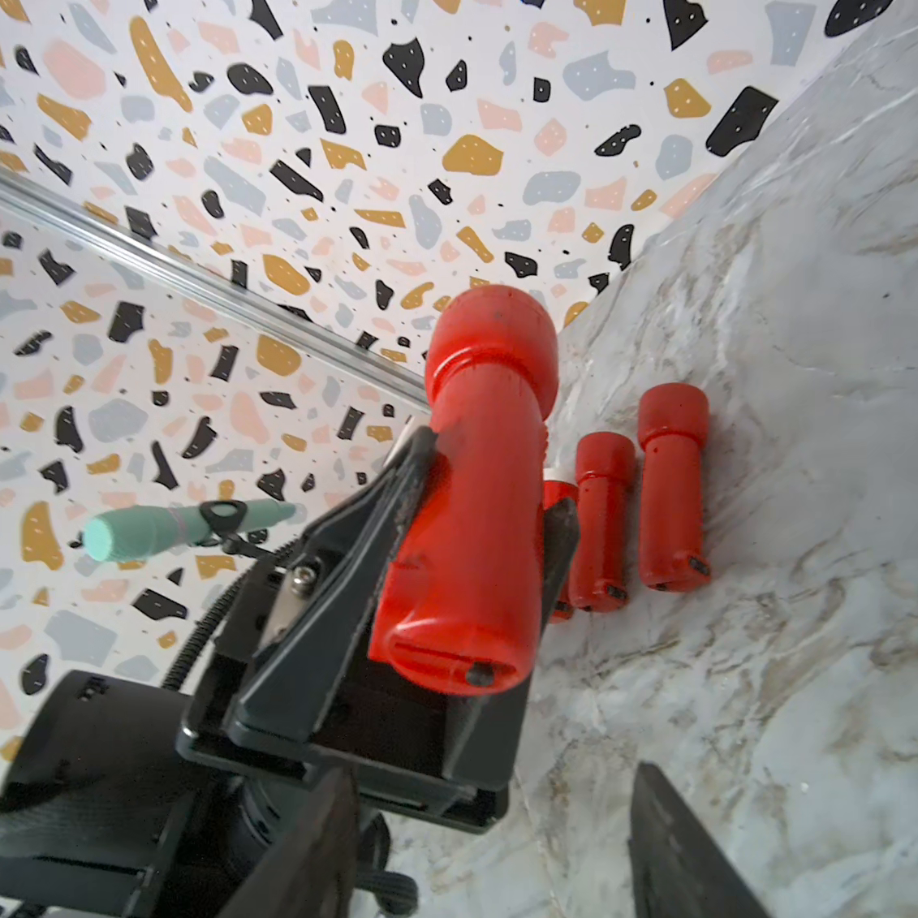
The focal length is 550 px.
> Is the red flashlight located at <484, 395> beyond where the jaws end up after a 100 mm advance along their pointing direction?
no
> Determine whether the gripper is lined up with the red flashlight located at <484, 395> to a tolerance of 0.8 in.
no
